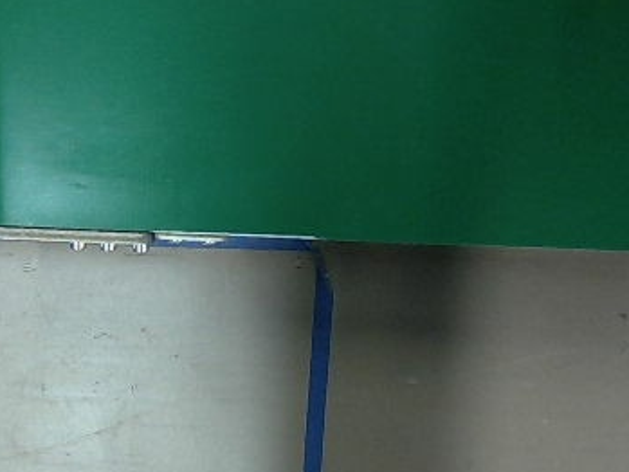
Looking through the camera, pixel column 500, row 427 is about 468 mm away.
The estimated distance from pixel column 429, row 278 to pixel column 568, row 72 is 127 mm.
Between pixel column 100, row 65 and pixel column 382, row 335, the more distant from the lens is pixel column 382, row 335.
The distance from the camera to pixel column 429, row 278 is 455 mm.
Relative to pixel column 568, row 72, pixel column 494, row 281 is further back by 77 mm.
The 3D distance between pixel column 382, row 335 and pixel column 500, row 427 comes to 85 mm.
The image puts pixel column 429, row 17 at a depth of 374 mm.
